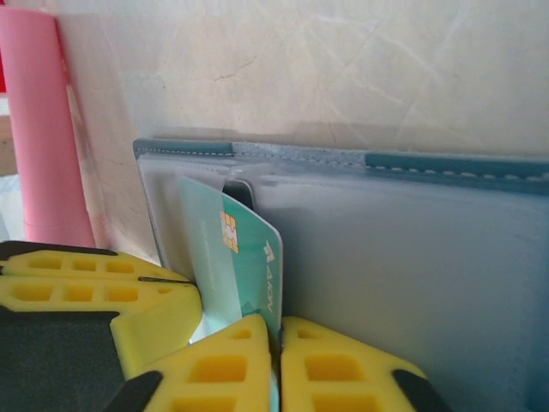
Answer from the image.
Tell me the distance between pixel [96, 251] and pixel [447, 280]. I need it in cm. 12.4 cm
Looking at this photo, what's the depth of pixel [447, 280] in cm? 6.3 cm
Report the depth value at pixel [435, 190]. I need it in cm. 6.0 cm
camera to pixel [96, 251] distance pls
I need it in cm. 13.3 cm
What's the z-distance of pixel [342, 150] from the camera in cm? 7.6 cm
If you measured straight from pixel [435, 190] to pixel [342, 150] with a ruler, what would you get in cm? 2.2 cm
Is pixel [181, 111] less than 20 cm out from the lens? yes
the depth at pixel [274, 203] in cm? 8.6 cm
